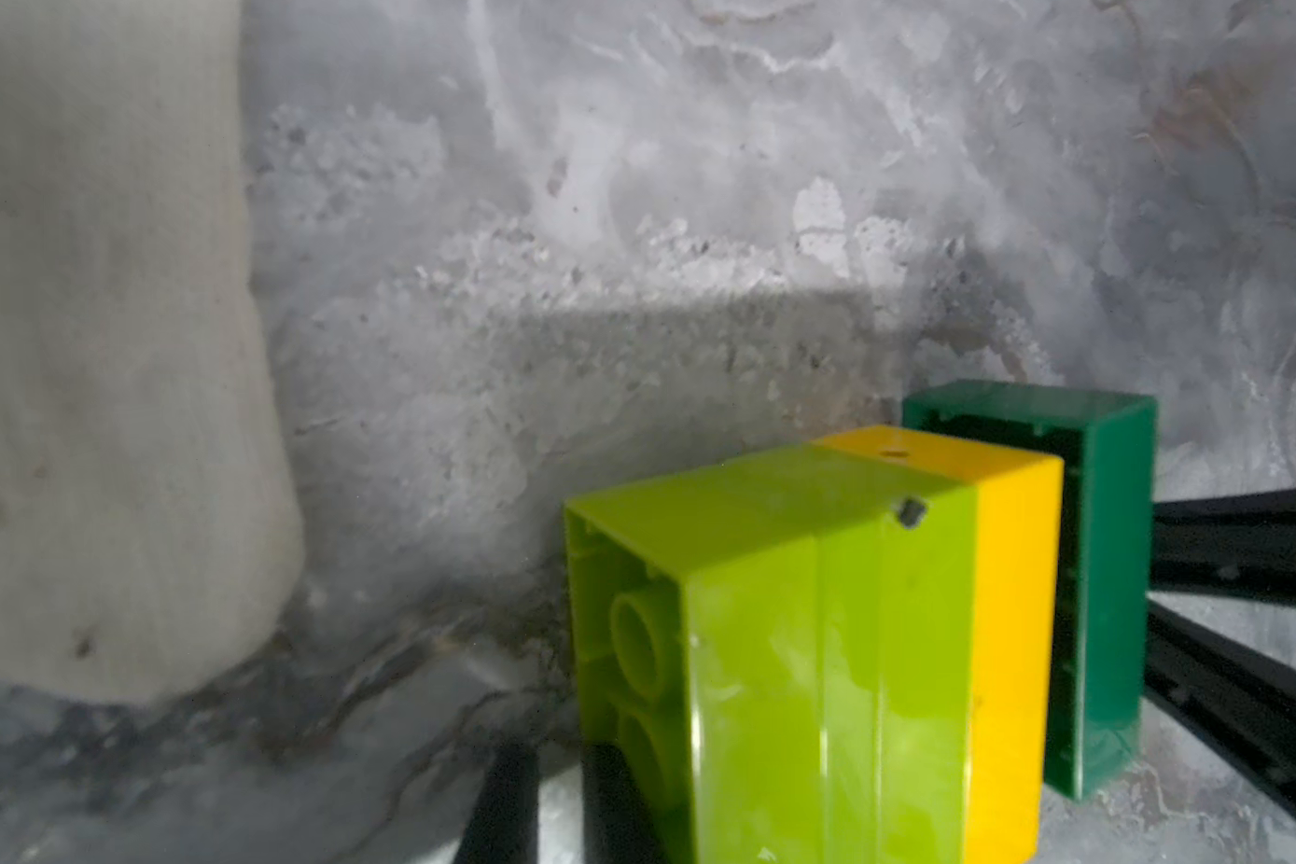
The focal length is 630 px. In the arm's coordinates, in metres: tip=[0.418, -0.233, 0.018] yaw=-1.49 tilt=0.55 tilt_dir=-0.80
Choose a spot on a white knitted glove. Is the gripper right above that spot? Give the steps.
White knitted glove: pixel (51, 333)
Where the gripper would land: (553, 765)
Error right in the image ≈ -0.056 m
Error up in the image ≈ 0.064 m
Image right, in the arm's axes = (cos(yaw), sin(yaw)) = (cos(-1.49), sin(-1.49)) = (0.081, -0.997)
Image up, in the arm's axes = (-sin(yaw), cos(yaw)) = (0.997, 0.081)
Move = error right * image right + error up * image up = -0.056 * (0.081, -0.997) + 0.064 * (0.997, 0.081) = (0.059, 0.061) m
New position = tip + move = (0.418, -0.233) + (0.059, 0.061) = (0.477, -0.172) m
Distance to move = sqrt(0.059^2 + 0.061^2) = 0.085 m
Lined up (within 0.02 m)? 0.085 >= 0.02, so no
